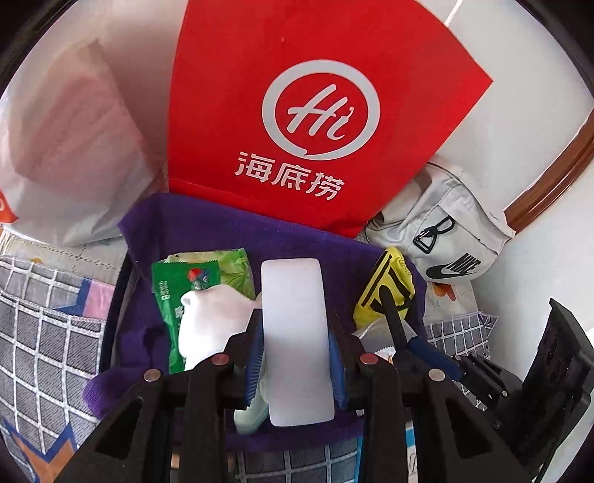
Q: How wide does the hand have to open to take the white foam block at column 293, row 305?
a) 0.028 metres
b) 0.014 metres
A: a)
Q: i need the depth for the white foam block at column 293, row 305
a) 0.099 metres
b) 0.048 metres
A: a)
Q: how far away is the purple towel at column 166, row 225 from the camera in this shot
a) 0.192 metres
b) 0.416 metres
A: a)
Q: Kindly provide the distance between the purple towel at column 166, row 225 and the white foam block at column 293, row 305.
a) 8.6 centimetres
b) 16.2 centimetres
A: b)
